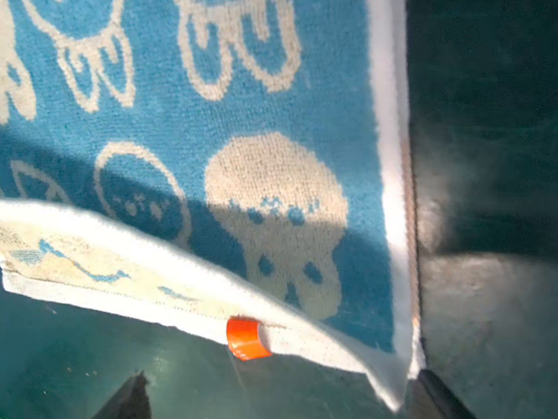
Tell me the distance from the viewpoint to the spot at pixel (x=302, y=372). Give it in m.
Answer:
That's 0.164 meters.
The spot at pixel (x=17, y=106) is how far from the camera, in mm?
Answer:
Roughly 153 millimeters.
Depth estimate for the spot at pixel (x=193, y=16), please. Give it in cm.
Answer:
10.4 centimeters, roughly.
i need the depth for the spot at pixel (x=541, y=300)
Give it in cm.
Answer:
Estimated at 10.7 centimeters.
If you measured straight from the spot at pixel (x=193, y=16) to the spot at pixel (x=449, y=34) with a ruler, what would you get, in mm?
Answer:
About 69 millimeters apart.
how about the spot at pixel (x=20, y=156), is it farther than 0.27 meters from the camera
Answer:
no
